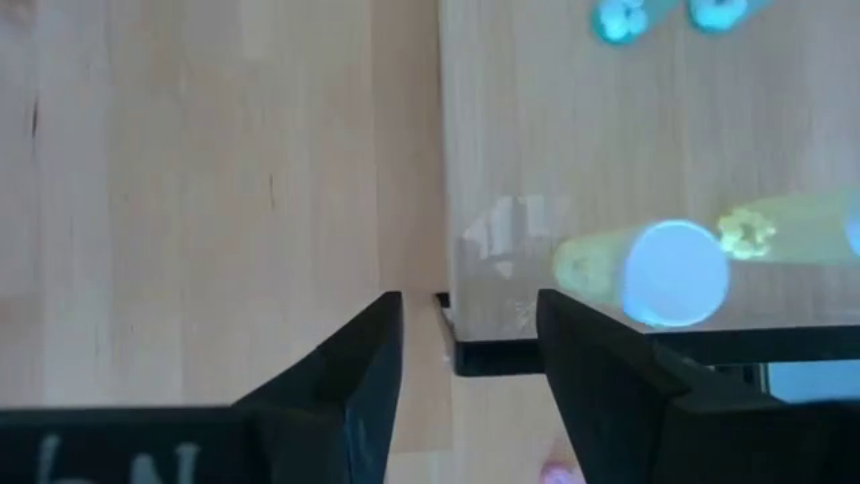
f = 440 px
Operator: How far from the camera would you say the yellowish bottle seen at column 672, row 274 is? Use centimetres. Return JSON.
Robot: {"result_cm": 10.6}
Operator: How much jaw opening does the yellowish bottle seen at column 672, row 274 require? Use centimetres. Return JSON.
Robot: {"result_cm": 2.4}
